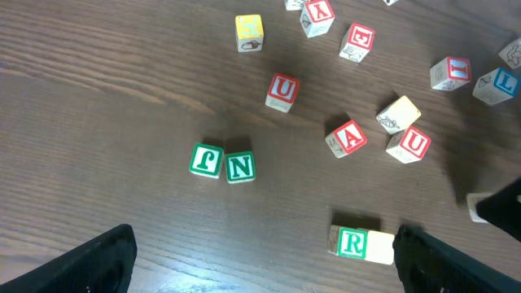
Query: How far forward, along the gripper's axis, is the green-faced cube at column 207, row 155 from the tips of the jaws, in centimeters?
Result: 17 cm.
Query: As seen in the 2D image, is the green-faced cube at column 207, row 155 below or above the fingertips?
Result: Above.
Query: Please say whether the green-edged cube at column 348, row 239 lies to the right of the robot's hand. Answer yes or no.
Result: Yes.
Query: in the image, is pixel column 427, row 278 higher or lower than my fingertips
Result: Lower.
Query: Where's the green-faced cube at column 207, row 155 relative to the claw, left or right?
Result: Left.
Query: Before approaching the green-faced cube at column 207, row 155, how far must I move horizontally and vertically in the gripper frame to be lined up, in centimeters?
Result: 6 cm to the left and 6 cm down.
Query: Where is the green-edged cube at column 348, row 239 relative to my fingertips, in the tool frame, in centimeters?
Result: 9 cm to the right, 13 cm down and 13 cm forward.
